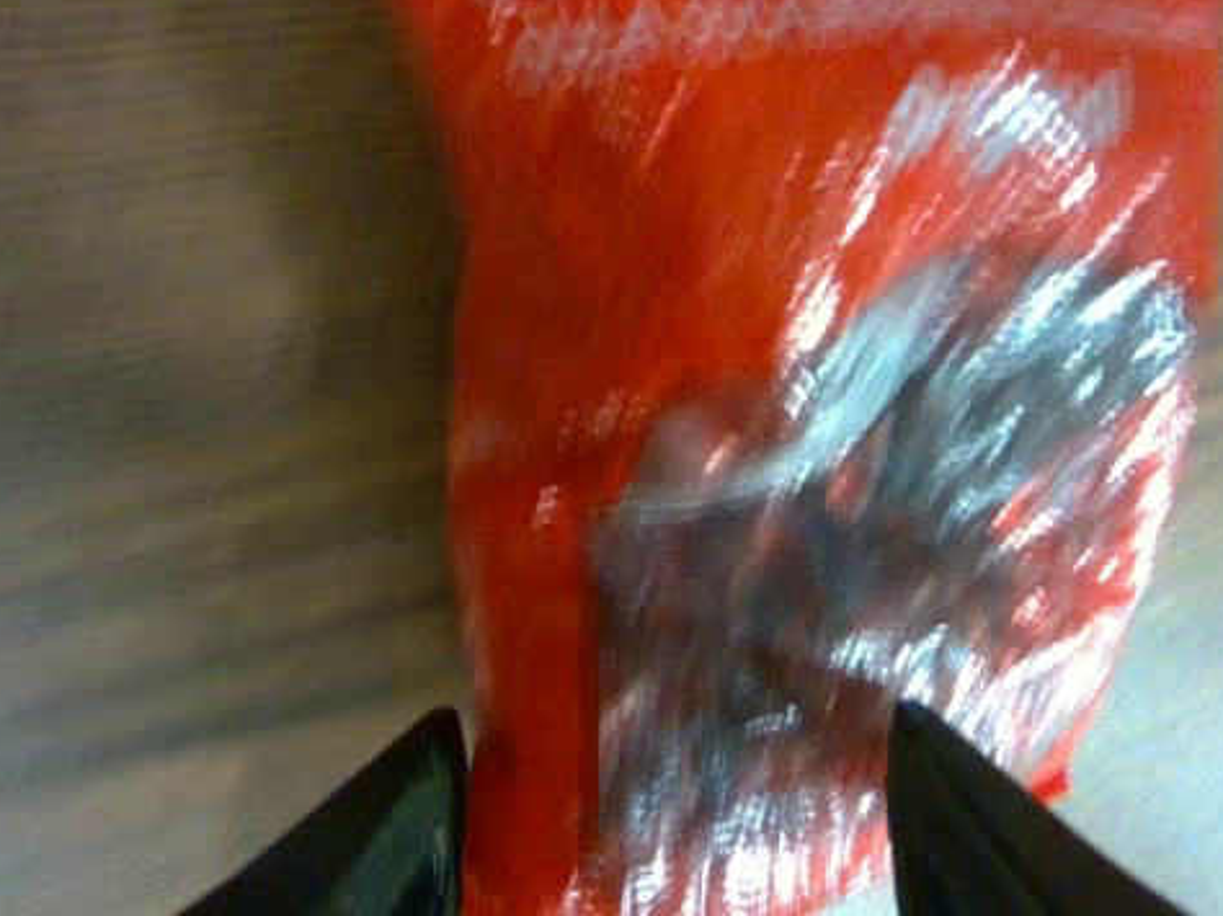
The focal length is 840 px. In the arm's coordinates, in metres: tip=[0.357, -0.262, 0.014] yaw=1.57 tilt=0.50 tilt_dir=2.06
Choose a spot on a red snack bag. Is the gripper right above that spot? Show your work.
Red snack bag: pixel (839, 197)
Going straight down, the gripper lands at: (675, 749)
Error right in the image ≈ 0.014 m
Error up in the image ≈ 0.061 m
Image right, in the arm's axes = (cos(yaw), sin(yaw)) = (cos(1.57), sin(1.57)) = (0.001, 1.000)
Image up, in the arm's axes = (-sin(yaw), cos(yaw)) = (-1.000, 0.001)
Move = error right · image right + error up · image up = 0.014 · (0.001, 1.000) + 0.061 · (-1.000, 0.001) = (-0.061, 0.014) m
New position = tip + move = (0.357, -0.262) + (-0.061, 0.014) = (0.296, -0.248) m
Distance to move = √((-0.061)² + 0.014²) = 0.063 m
Lined up (within 0.02 m)? 0.063 ≥ 0.02, so no
